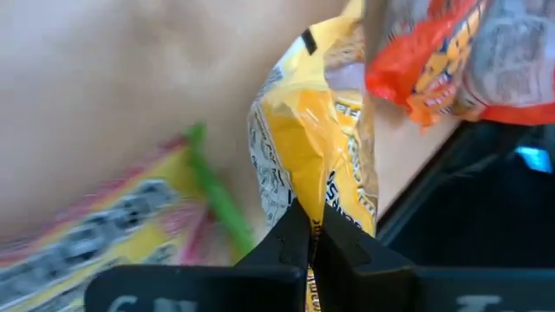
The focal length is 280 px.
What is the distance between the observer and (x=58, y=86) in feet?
0.38

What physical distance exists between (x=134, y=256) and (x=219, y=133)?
8.1 cm

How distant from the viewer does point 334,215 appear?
0.283 ft

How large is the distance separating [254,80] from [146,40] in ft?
0.19

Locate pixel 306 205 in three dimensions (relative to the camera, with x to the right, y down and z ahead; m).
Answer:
(0.008, 0.015, 0.087)

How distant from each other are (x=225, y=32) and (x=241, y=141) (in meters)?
0.06

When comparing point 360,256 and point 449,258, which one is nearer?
point 360,256

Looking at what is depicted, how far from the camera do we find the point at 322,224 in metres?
0.08

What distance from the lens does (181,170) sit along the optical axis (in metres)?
0.15

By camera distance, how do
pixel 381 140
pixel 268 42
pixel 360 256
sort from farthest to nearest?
pixel 381 140
pixel 268 42
pixel 360 256

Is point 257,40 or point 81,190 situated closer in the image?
point 81,190

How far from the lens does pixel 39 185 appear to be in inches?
4.82

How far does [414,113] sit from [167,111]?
6.24 inches

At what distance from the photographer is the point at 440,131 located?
0.865 ft

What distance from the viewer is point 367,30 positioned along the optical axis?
7.33 inches

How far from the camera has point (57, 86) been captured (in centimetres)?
11.6

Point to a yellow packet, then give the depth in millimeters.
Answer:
(312, 147), 89 millimeters

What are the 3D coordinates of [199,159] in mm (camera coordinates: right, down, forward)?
(-45, 1, 156)
